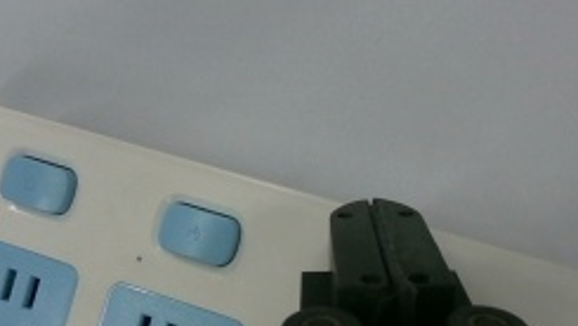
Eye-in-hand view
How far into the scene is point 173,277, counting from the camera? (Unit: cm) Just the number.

11.8

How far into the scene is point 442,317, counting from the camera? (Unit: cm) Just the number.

7.3

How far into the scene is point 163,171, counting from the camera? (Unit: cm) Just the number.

12.2

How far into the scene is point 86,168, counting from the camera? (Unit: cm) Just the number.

12.6

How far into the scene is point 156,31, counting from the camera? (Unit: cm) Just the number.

16.2

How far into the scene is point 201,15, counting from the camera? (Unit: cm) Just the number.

16.0

